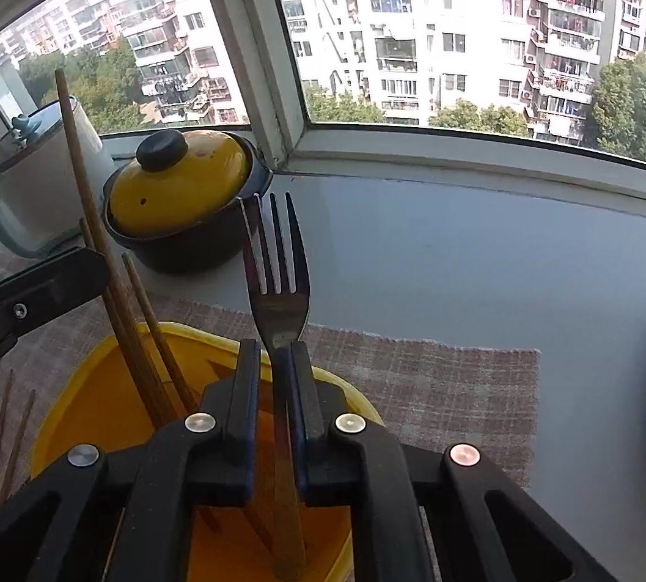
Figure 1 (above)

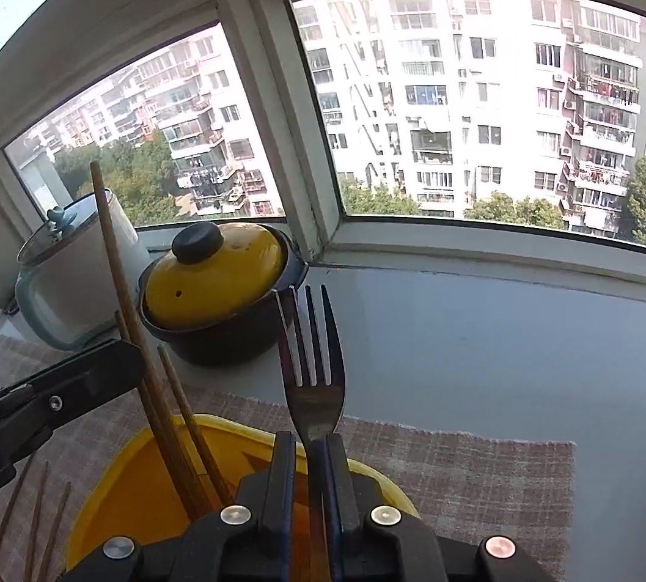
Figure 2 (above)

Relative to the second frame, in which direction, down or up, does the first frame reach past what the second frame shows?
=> down
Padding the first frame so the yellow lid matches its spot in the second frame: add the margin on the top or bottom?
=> top
